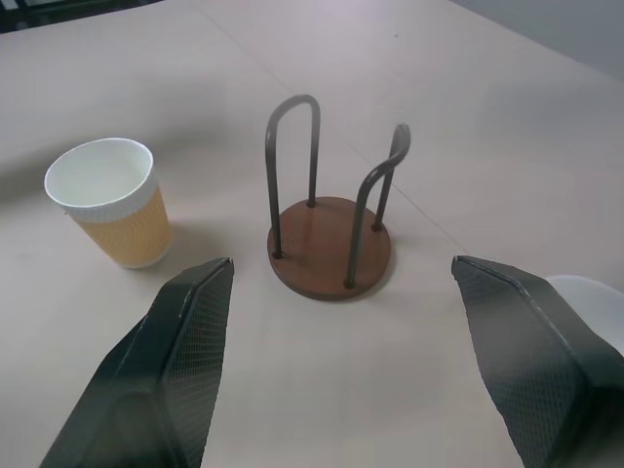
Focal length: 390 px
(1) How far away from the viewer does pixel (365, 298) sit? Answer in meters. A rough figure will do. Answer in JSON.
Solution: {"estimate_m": 0.30}
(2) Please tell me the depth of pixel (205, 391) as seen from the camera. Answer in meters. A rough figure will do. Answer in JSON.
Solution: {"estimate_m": 0.08}
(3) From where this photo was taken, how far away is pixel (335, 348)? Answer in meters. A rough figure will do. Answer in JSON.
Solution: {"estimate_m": 0.28}
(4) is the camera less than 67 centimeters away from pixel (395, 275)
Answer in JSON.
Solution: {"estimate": true}
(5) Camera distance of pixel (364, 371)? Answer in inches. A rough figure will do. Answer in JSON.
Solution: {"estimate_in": 10}
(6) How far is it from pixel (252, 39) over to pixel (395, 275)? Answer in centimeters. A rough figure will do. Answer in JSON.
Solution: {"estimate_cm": 45}
